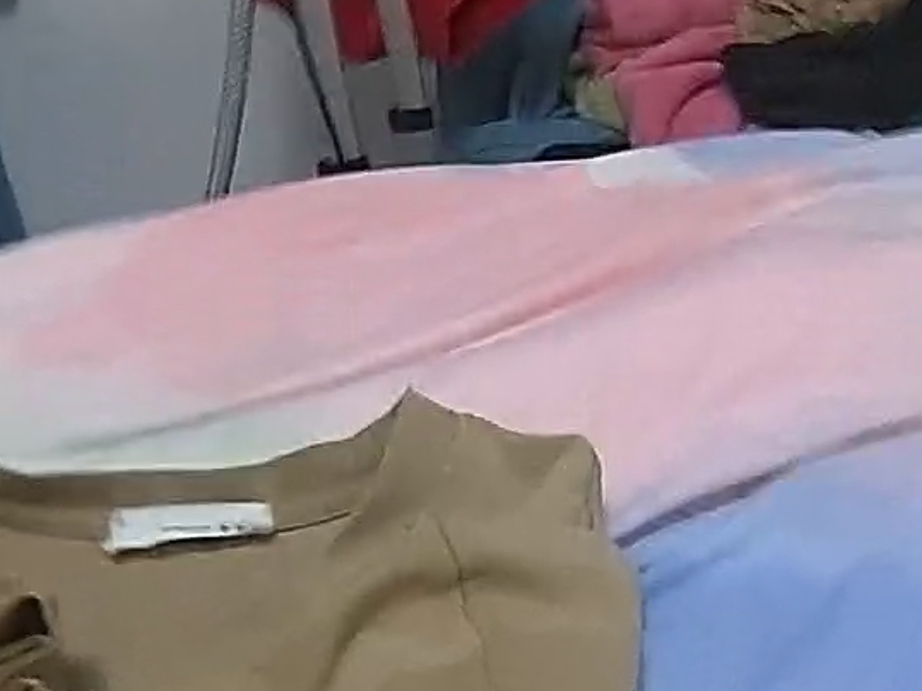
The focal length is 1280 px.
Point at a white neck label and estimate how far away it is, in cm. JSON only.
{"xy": [189, 529], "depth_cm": 43.0}
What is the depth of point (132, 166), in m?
1.817
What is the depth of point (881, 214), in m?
0.536
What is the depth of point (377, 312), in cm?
54.3
